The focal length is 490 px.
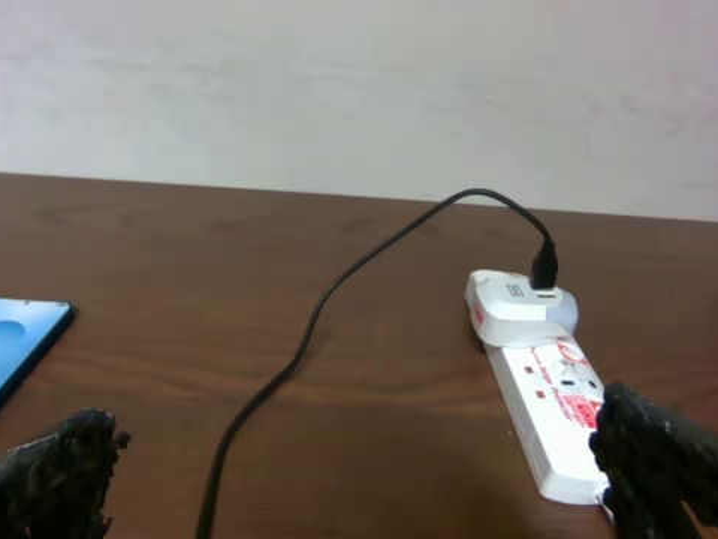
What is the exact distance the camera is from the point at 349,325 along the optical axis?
39.1cm

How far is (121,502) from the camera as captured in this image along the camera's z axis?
0.247 metres

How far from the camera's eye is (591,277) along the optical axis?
491 millimetres

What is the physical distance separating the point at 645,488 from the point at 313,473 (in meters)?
0.219

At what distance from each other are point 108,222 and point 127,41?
206 mm

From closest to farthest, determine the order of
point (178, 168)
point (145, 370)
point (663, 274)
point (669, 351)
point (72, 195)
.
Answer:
point (145, 370) < point (669, 351) < point (663, 274) < point (72, 195) < point (178, 168)

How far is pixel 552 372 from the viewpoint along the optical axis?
0.324 metres

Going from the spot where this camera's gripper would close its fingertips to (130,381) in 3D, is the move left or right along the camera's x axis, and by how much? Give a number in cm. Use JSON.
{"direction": "left", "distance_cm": 14.9}

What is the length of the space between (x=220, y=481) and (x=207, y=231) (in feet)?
0.976

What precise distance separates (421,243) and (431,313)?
124 millimetres

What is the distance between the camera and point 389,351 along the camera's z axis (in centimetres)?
36.8

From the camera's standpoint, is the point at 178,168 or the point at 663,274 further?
the point at 178,168

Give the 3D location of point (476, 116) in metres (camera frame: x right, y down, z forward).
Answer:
(0.137, -0.180, 0.574)

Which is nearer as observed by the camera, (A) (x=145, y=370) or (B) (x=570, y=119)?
(A) (x=145, y=370)

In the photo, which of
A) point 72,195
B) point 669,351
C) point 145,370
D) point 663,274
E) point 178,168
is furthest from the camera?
point 178,168

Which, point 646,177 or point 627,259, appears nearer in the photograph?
point 627,259

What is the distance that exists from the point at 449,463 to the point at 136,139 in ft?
1.691

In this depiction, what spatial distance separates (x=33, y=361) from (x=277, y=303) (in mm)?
180

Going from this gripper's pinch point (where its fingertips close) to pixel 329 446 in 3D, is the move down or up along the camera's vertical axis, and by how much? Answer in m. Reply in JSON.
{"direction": "down", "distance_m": 0.072}

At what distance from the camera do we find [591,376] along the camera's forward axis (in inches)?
12.79

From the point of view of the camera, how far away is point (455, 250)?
51.4 centimetres

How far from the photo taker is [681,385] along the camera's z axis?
14.46 inches

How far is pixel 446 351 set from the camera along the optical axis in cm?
37.5

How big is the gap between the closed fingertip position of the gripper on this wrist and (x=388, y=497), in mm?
194

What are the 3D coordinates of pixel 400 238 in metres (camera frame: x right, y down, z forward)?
(0.043, -0.032, 0.517)

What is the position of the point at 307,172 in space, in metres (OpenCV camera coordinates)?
(-0.065, -0.121, 0.605)

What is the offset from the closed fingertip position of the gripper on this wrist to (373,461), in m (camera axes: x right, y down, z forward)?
(0.012, 0.078, 0.189)
